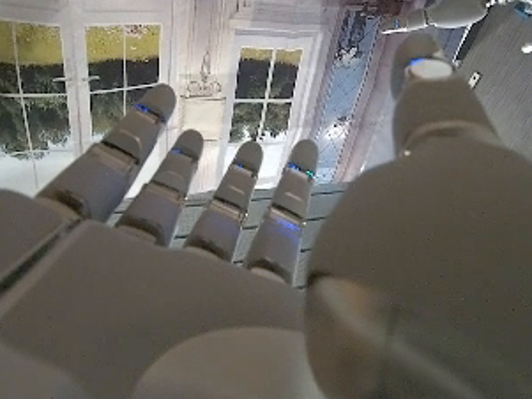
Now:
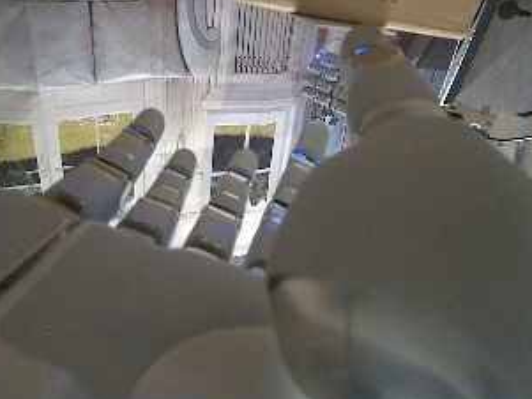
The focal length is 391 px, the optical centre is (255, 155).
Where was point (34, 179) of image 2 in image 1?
[60, 87]
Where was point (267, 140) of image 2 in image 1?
[292, 68]
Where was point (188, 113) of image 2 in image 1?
[215, 32]
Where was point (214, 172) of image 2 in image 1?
[237, 98]
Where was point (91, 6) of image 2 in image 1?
out of view
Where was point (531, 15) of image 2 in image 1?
out of view
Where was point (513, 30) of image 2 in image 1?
out of view
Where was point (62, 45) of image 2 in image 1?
out of view
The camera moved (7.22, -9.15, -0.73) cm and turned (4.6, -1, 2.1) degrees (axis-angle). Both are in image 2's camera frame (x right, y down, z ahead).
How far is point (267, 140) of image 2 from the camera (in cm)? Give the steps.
Same point in image 1: (292, 68)
Lens distortion: small, but non-square pixels can throw off triangulation
Depth ≈ 101.4 cm
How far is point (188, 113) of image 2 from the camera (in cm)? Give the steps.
Same point in image 1: (215, 32)
Lens distortion: small, but non-square pixels can throw off triangulation
Depth ≈ 89.8 cm
